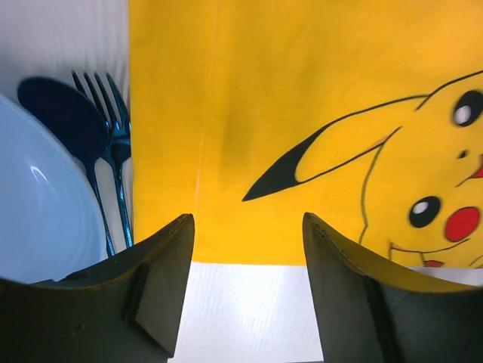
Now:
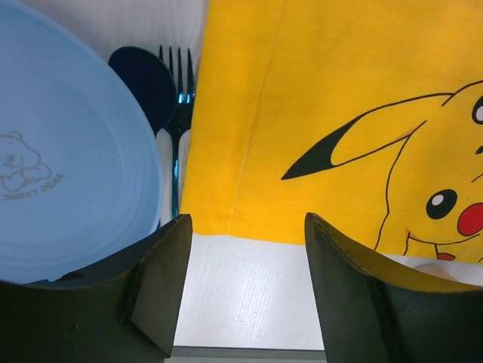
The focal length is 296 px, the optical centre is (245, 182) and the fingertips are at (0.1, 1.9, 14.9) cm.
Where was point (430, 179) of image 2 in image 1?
[410, 187]
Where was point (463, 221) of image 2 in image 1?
[450, 227]
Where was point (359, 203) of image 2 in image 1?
[333, 218]
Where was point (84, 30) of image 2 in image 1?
out of view
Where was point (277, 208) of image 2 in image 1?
[242, 230]
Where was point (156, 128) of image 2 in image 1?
[91, 161]
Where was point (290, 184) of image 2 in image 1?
[253, 205]
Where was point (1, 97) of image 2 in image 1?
out of view
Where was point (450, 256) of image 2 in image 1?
[438, 263]
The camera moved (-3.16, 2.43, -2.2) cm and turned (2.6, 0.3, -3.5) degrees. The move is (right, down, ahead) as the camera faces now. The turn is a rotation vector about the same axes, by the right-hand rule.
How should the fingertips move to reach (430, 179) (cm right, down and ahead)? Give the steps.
In image 1: (410, 187)
Lens distortion: small
Without the rotation = (410, 187) rotated by (-2.6, -0.3, 3.5) degrees = (407, 210)
Parallax in y = 210 - 179 = 31 px
Pixels from centre = 210 - 182 = 28 px
Depth = (focal length * move down - pixels from centre * move ahead) / parallax = (296 * 2.43 - 28 * (-2.2)) / 31 = (719.28 - (-61.6)) / 31 = 780.88 / 31 = 25.2 cm
Right of the camera: about 16.0 cm
Down from the camera: about -0.2 cm
From the fingertips = (right, down, depth) - fingertips = (16.0, -0.2, 25.2) - (0.1, 1.9, 14.9) = (15.9, -2.1, 10.3) cm
Would the fingertips close on that exact spot? no
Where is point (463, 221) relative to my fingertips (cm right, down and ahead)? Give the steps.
In image 1: (450, 227)
Lens distortion: small
Without the rotation = (450, 227) rotated by (-2.6, -0.3, 3.5) degrees = (446, 253)
Parallax in y = 253 - 221 = 32 px
Pixels from centre = 253 - 182 = 71 px
Depth = (focal length * move down - pixels from centre * move ahead) / parallax = (296 * 2.43 - 71 * (-2.2)) / 32 = (719.28 - (-156.2)) / 32 = 875.48 / 32 = 27.4 cm
Right of the camera: about 20.6 cm
Down from the camera: about 3.7 cm
From the fingertips = (right, down, depth) - fingertips = (20.6, 3.7, 27.4) - (0.1, 1.9, 14.9) = (20.5, 1.8, 12.5) cm
Would the fingertips close on that exact spot? no
